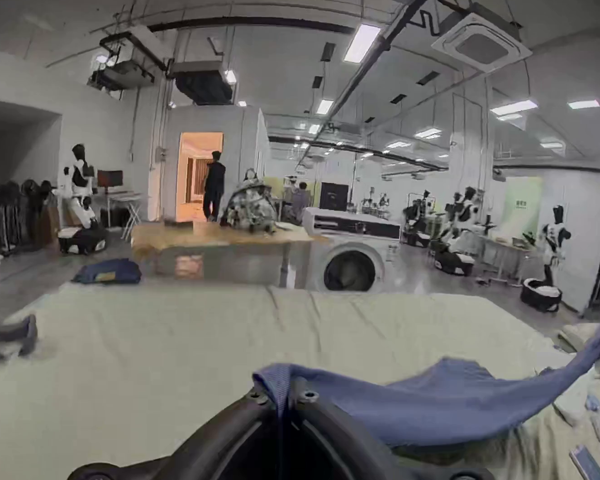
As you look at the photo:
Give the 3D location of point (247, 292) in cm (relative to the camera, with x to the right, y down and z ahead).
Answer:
(-19.6, 19.7, 93.3)

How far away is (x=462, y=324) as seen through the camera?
2.779ft

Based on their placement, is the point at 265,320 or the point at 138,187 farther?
the point at 138,187

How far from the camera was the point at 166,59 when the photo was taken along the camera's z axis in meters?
4.290

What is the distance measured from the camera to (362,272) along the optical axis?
167.9 cm

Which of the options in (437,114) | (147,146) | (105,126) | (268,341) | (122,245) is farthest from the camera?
(437,114)

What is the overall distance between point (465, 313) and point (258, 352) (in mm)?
921

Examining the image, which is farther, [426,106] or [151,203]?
[426,106]

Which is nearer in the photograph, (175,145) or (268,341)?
(268,341)

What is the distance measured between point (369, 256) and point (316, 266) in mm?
349

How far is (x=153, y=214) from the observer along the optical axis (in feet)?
17.974

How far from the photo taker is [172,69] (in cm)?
415.7

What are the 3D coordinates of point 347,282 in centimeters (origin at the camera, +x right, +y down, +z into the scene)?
(31.9, 27.7, 169.2)

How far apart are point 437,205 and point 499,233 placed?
249.4 centimetres

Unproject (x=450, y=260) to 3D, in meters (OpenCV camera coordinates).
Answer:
(2.621, 0.295, 4.004)

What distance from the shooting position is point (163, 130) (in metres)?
5.431

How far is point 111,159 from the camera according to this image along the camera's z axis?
14.643 ft

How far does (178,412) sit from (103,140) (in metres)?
5.984

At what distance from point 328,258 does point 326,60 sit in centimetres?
731.6

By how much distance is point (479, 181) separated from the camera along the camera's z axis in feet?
18.957

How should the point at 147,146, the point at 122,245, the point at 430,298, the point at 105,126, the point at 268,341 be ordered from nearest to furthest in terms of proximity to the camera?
the point at 268,341 < the point at 430,298 < the point at 122,245 < the point at 105,126 < the point at 147,146

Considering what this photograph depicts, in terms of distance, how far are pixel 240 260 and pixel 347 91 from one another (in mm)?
6081

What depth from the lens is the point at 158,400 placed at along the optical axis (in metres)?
0.358
